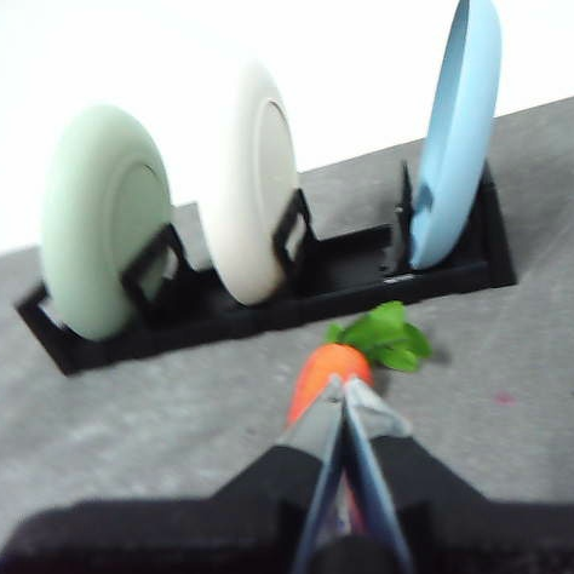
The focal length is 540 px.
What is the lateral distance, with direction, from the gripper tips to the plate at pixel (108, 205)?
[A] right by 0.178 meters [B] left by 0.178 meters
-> B
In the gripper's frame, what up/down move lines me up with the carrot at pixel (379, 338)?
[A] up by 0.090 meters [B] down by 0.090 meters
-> B
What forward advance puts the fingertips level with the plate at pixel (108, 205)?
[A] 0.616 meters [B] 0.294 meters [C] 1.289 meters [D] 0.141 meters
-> B
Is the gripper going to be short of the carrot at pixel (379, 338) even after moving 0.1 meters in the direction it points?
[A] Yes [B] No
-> A
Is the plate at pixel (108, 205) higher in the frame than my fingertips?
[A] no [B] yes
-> B
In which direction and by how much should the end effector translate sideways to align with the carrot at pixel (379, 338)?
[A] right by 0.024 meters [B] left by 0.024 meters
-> A
